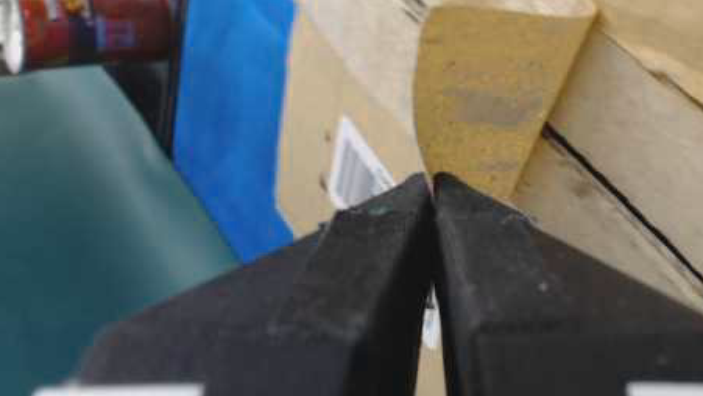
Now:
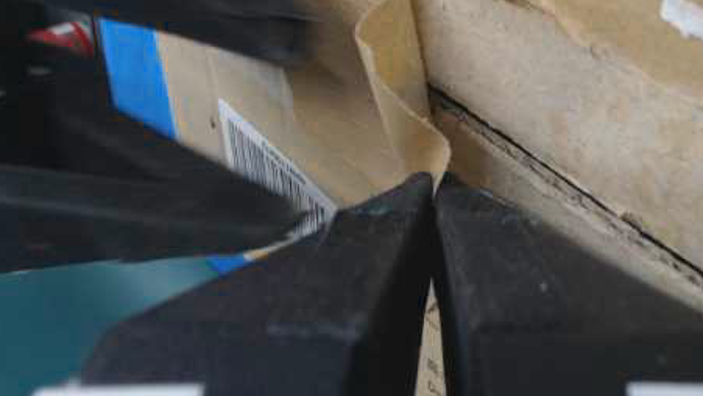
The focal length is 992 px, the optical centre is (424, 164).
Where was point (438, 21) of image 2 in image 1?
[623, 111]
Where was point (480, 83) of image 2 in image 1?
[652, 181]
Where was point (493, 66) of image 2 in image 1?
[671, 168]
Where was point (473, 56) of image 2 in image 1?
[651, 154]
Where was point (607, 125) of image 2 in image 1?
out of view
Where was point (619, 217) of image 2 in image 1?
out of view
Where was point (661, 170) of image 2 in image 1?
out of view
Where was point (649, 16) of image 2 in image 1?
out of view
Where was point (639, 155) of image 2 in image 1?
out of view
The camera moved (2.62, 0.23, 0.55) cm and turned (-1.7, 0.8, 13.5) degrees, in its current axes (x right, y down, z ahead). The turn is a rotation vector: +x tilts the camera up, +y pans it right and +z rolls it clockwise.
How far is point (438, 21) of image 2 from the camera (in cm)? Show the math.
Match in image 1: (623, 111)
Lens distortion: small
With the camera's turn undone = (623, 111) rotated by (1.7, -0.8, -13.5) degrees = (588, 38)
Shift in x = 588 − 438 = 150 px
Pixels from centre = 588 − 424 = 164 px
Depth = (focal length × move right − pixels from centre × move ahead) ÷ shift = (992 × 2.62 − 164 × 0.55) ÷ 150 = (2599.04 − 90.2) ÷ 150 = 2508.84 ÷ 150 = 16.7 cm
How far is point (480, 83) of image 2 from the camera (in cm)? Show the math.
Match in image 1: (652, 181)
Lens distortion: small
With the camera's turn undone = (652, 181) rotated by (1.7, -0.8, -13.5) degrees = (632, 100)
Shift in x = 632 − 480 = 152 px
Pixels from centre = 632 − 424 = 208 px
Depth = (focal length × move right − pixels from centre × move ahead) ÷ shift = (992 × 2.62 − 208 × 0.55) ÷ 152 = (2599.04 − 114.4) ÷ 152 = 2484.64 ÷ 152 = 16.3 cm
